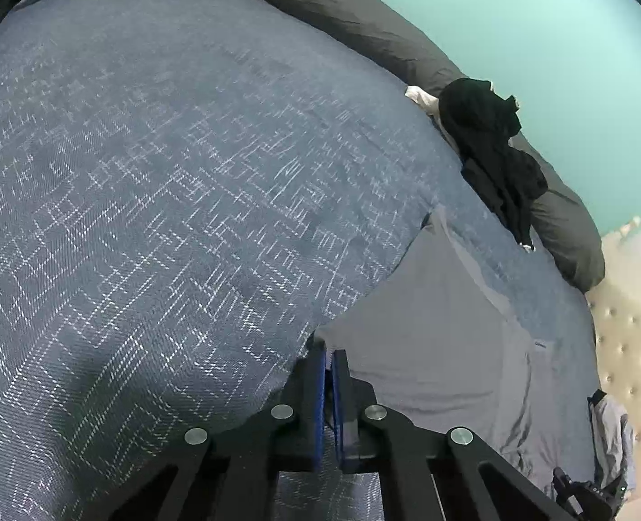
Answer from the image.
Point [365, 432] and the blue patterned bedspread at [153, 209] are 5 inches apart.
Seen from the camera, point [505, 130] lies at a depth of 22 inches.
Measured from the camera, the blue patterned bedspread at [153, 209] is 4 inches away.
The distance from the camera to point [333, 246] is 7 inches.
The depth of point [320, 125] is 9 inches.
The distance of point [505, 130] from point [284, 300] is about 29 inches.
